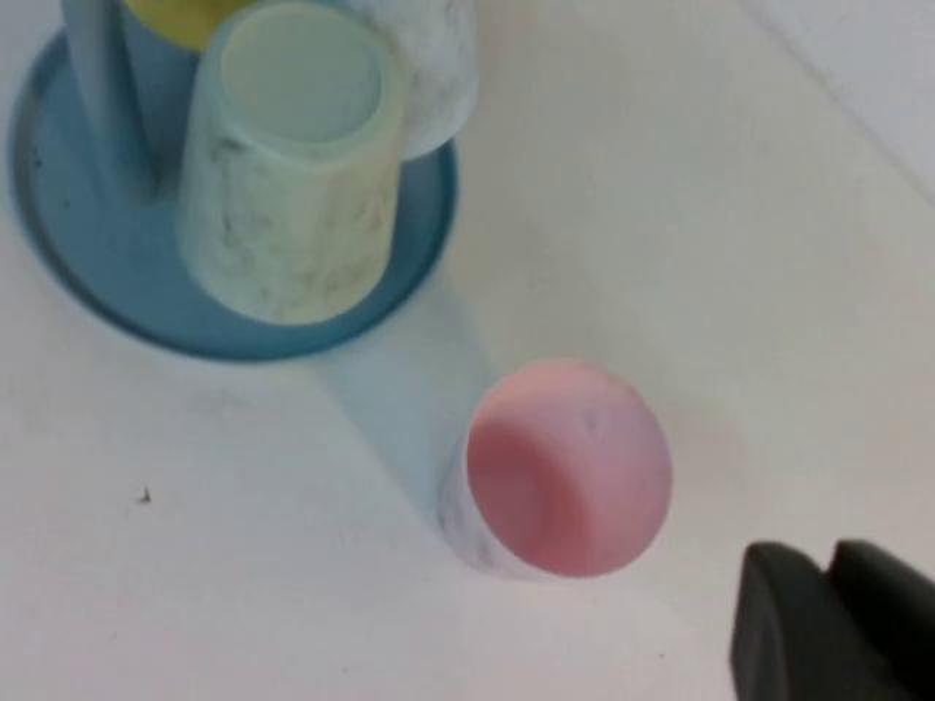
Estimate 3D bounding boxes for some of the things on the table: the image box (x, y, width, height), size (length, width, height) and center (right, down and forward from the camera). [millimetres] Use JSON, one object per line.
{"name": "pink cup", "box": [440, 359, 232, 221], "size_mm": [78, 73, 84], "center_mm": [26, 55, 343]}

